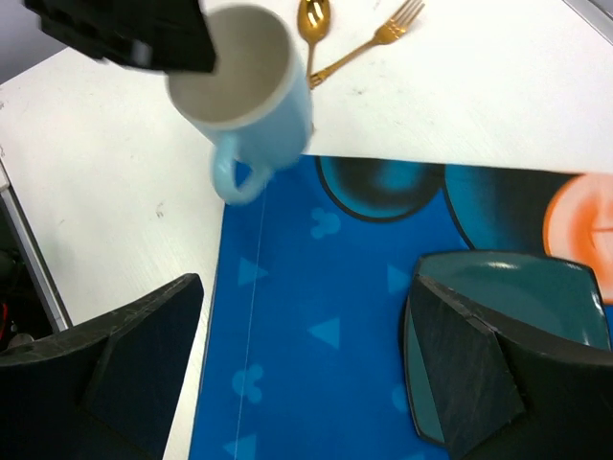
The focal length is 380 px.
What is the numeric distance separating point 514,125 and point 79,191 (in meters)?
0.51

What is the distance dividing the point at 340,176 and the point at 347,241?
0.07 meters

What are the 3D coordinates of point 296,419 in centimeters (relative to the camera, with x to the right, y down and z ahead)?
(-0.6, 18.2, 35.8)

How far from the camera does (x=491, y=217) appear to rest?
0.40 meters

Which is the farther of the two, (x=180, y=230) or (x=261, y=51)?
(x=180, y=230)

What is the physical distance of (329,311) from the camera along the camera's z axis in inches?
15.05

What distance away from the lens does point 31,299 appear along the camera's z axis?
0.41 meters

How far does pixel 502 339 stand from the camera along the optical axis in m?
0.08

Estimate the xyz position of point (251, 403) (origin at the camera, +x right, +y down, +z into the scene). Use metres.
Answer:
(-0.050, 0.170, 0.365)

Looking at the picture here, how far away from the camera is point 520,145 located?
41.8cm

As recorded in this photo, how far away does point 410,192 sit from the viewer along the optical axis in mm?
410

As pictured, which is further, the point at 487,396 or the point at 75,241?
the point at 75,241

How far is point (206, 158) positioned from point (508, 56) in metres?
0.38

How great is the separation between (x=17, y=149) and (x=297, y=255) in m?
0.38

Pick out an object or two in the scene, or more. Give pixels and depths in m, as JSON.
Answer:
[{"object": "plate", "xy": [536, 297], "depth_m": 0.359}]

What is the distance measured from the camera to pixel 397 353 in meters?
0.37

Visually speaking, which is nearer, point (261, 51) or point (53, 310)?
point (261, 51)

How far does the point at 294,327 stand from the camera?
381mm
